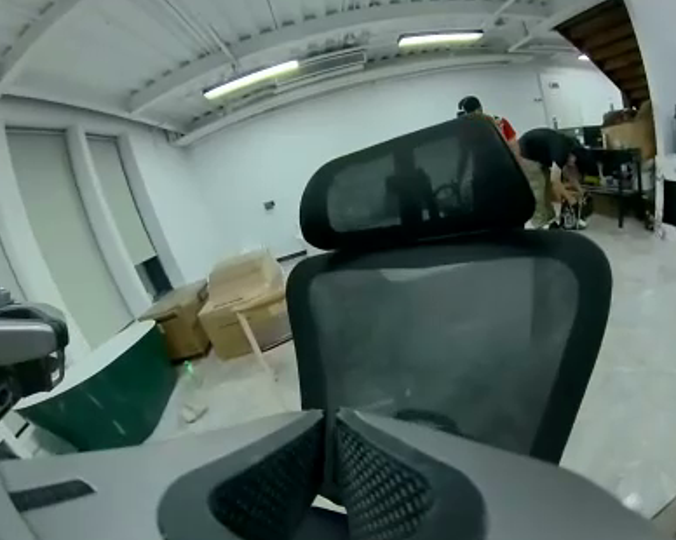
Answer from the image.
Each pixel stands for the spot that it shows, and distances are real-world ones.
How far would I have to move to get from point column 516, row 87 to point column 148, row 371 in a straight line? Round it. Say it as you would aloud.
Six hundred seventy-eight centimetres.

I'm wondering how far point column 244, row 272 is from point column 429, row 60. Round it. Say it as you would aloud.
Four hundred thirty-six centimetres.

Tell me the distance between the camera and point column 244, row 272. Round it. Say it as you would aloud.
Two hundred thirty-one centimetres.

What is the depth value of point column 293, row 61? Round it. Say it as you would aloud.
Two hundred sixty-nine centimetres.

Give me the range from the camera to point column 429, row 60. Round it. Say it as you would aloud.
Three hundred fifty-five centimetres.

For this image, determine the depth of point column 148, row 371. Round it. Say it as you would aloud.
One hundred fifty-six centimetres.

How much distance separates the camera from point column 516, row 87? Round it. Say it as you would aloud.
Three hundred ninety-one centimetres.

